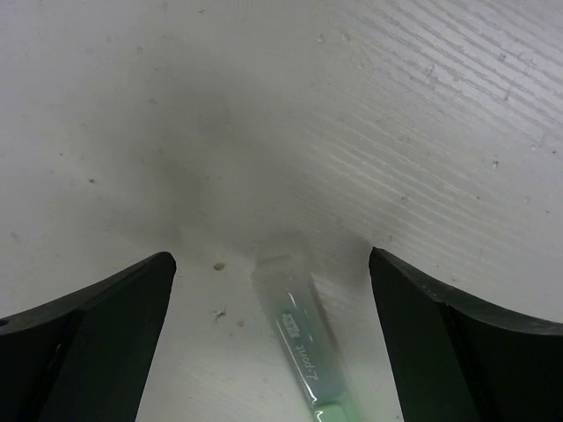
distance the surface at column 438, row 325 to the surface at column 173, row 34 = 5.4 inches.
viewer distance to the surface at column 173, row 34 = 5.3 inches.
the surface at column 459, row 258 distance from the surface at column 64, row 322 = 5.8 inches.
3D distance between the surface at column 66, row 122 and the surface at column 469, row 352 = 6.7 inches.
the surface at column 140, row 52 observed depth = 5.5 inches.
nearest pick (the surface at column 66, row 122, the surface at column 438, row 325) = The surface at column 438, row 325.
